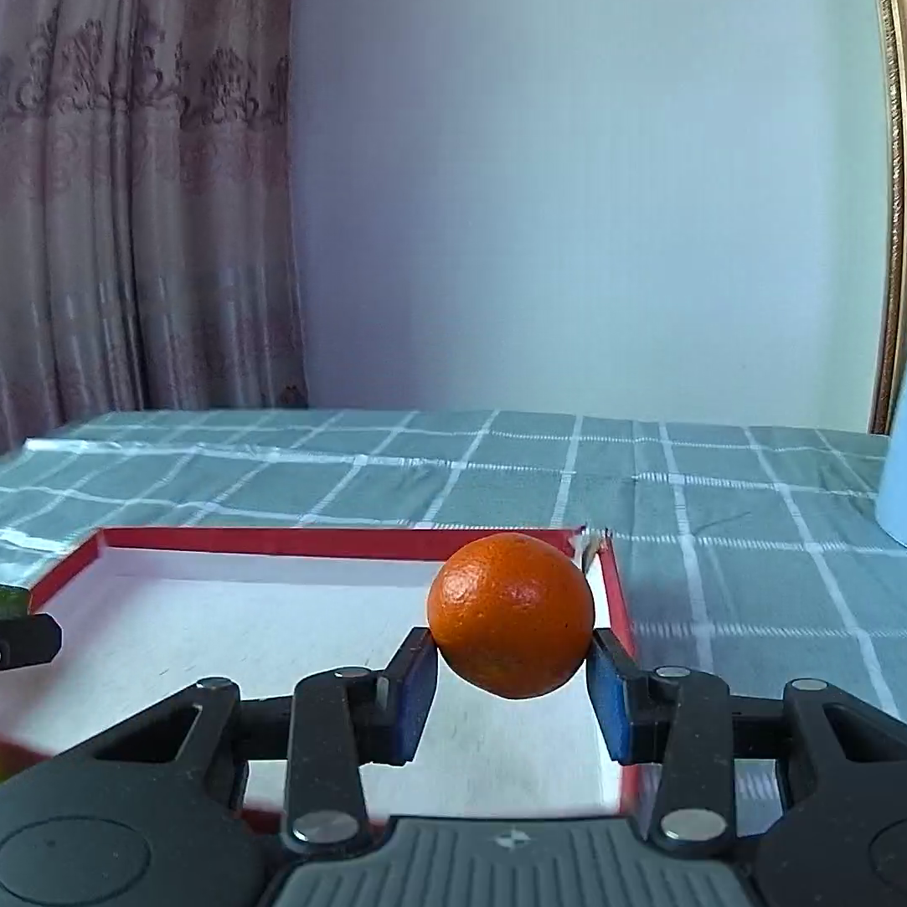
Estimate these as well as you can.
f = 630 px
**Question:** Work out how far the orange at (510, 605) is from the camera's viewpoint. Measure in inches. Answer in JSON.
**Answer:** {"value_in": 5.0}

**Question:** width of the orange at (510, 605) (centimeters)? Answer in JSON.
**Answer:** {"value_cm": 3.6}

